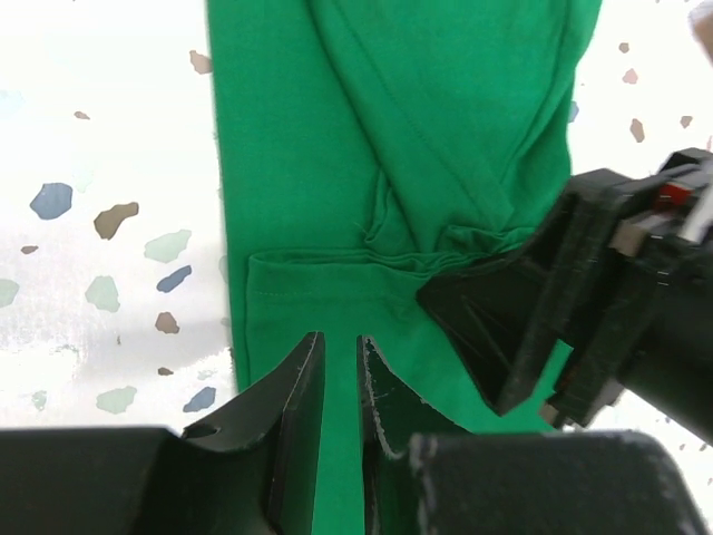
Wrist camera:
### Give me the range from the camera to the spot at pixel x=510, y=292.
roughly 17.3 centimetres

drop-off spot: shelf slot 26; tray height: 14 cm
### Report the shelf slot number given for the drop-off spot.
Slot 26

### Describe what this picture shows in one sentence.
Black robot grippers are over a piece of green fabric, with one at the right touching a fold in it, on a white surface speckled with coloured patches.

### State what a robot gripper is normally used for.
It is used for grasping and holding objects.

### Find the distance between the green cloth seen at x=446, y=134 and the camera.
roughly 23.4 centimetres

